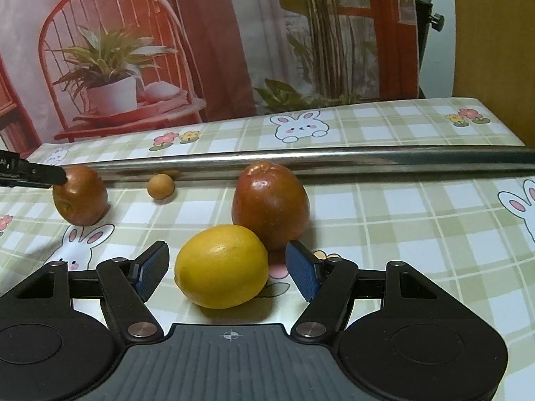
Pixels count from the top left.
### As a diptych made by cutting this image in two, which panel omits the brownish-red apple at (81, 196), left or right?
right

### Numbering them 1 and 2 from the left in this photo, which gets number 1, the small tan fruit at (161, 187) or the red apple at (270, 204)?
the small tan fruit

### If I add a logo on one half, which half keeps it off the brownish-red apple at (81, 196), right or left?
right

### If someone wrongly assumed the lemon and the small tan fruit at (161, 187) were equally far from the camera, would they overestimate or underestimate how big the lemon is compared with the small tan fruit at (161, 187)?
overestimate

### If a gripper is opened to exactly fit the brownish-red apple at (81, 196) and then used on the small tan fruit at (161, 187), would the opening be too wide or too narrow?
too wide

### Suppose a robot must pull the small tan fruit at (161, 187), not push it, so it ends up further off-centre in the image. Which side of the small tan fruit at (161, 187) should the gripper hold, right or left?
left

